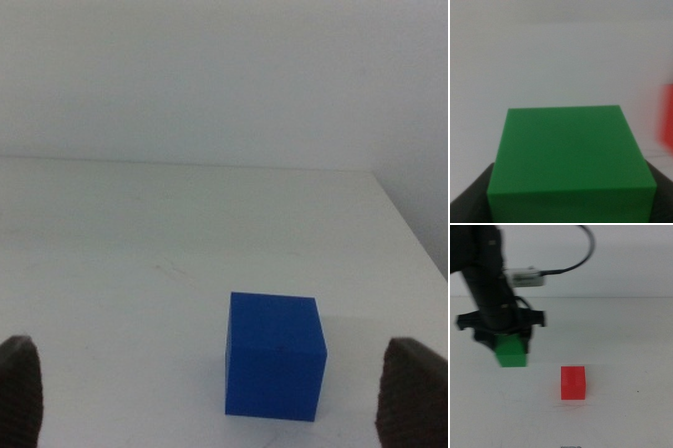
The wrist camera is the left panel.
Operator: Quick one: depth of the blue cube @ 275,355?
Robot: roughly 28.6 cm
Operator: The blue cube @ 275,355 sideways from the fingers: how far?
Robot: 4.1 cm to the right
